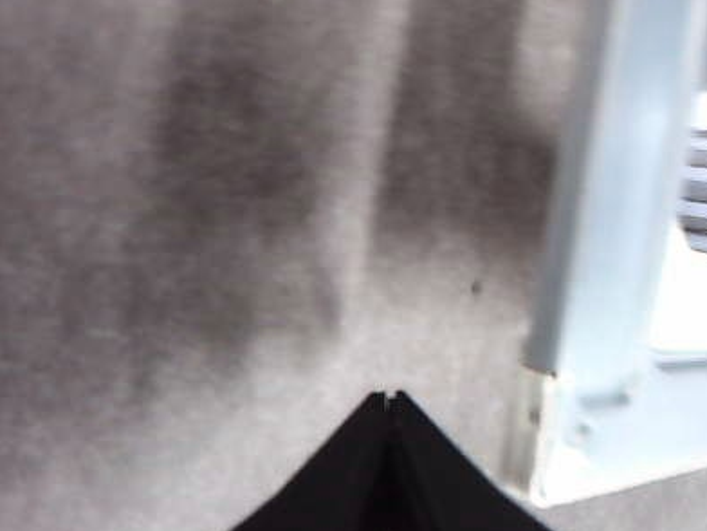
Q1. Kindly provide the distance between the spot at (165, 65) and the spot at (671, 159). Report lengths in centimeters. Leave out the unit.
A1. 7.7

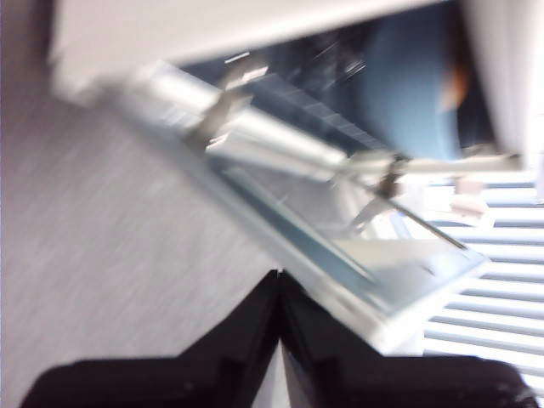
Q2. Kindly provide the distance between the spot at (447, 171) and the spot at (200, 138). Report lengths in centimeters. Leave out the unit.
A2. 25.0

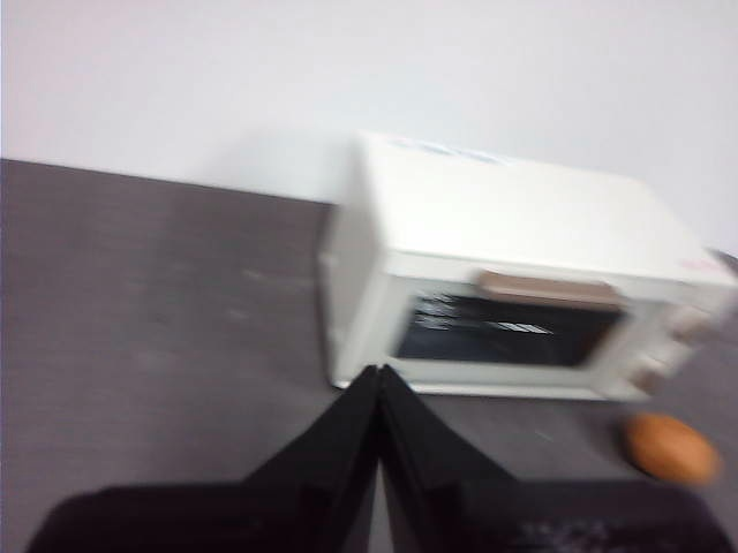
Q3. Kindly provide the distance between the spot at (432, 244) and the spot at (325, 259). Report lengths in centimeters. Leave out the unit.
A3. 22.6

